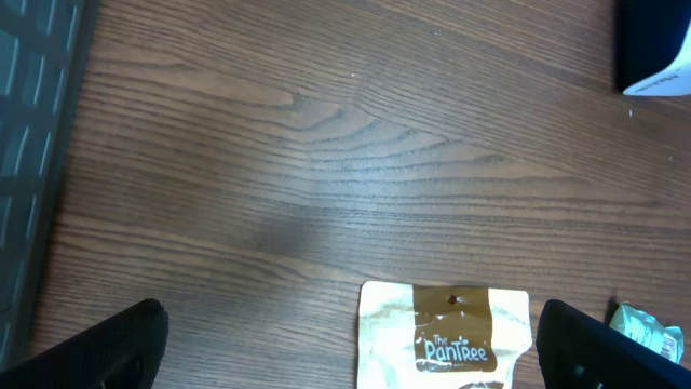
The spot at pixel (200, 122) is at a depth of 0.255 m.
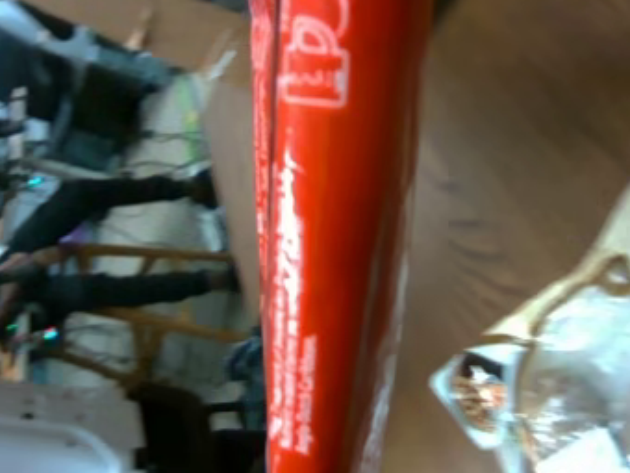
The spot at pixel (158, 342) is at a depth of 2.311 m.
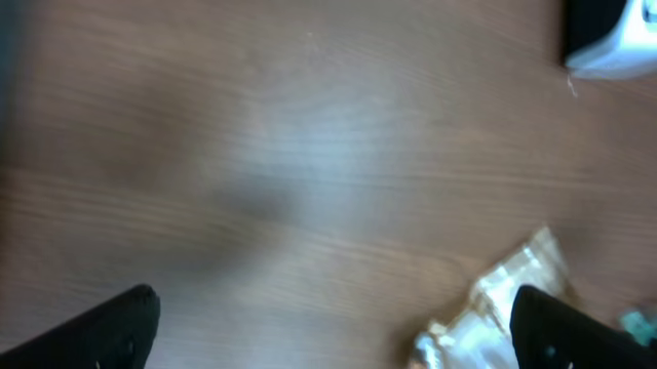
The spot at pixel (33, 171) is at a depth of 0.220 m.
